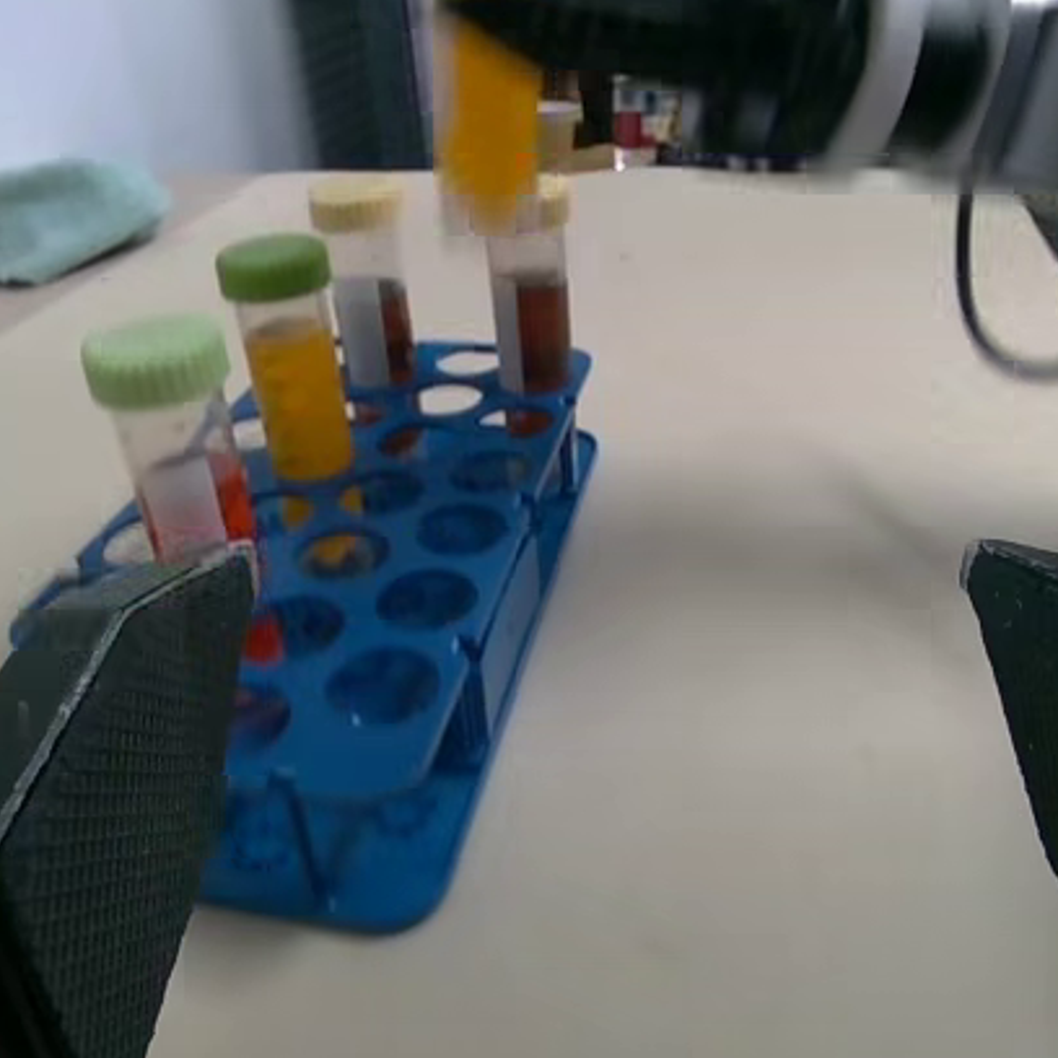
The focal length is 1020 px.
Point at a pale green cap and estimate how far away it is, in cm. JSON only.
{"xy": [162, 361], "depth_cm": 23.9}
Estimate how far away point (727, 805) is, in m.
0.261
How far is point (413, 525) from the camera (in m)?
0.306
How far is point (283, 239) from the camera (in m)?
0.316
